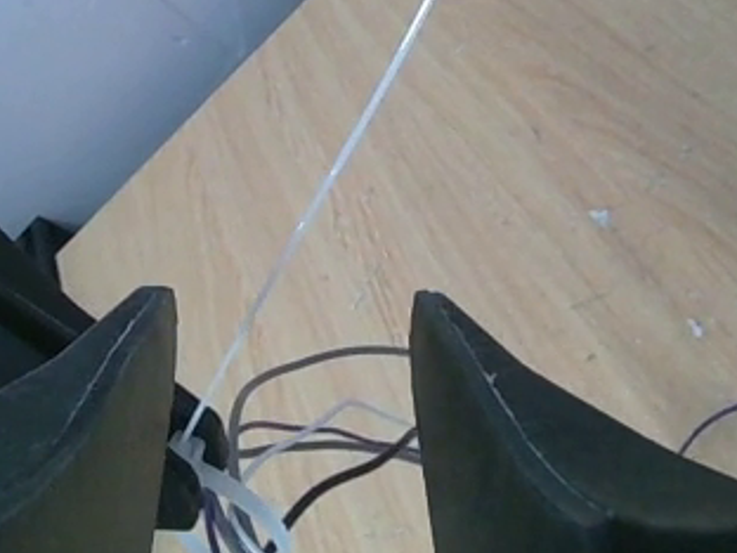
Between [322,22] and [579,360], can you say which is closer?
[579,360]

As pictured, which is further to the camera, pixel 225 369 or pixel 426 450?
pixel 225 369

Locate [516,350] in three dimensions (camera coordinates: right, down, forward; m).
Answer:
(0.062, 0.031, 0.403)

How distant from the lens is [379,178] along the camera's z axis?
49.6cm

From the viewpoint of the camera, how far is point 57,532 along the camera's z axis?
8.0 cm

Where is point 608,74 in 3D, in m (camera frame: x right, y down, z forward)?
(0.110, -0.093, 0.428)

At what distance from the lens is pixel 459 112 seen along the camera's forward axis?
1.567 feet

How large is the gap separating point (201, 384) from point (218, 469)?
343 millimetres

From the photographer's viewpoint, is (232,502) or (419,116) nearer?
(232,502)

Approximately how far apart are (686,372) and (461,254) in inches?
4.85

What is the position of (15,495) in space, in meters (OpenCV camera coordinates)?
(-0.027, 0.016, 0.070)

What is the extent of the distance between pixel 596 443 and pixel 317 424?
0.373 metres

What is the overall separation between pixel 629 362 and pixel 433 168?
152 millimetres

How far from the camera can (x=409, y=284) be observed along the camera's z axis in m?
0.455

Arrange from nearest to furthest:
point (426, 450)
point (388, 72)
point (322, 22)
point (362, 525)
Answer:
1. point (426, 450)
2. point (362, 525)
3. point (388, 72)
4. point (322, 22)

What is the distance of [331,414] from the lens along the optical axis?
1.485 feet

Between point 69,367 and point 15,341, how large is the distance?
7.2cm

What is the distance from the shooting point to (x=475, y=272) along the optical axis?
1.418ft

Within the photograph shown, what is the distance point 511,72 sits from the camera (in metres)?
0.466

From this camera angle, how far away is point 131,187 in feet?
2.139

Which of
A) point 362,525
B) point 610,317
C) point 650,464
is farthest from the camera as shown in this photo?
point 362,525

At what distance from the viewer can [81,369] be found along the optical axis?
105 millimetres

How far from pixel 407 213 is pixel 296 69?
161mm
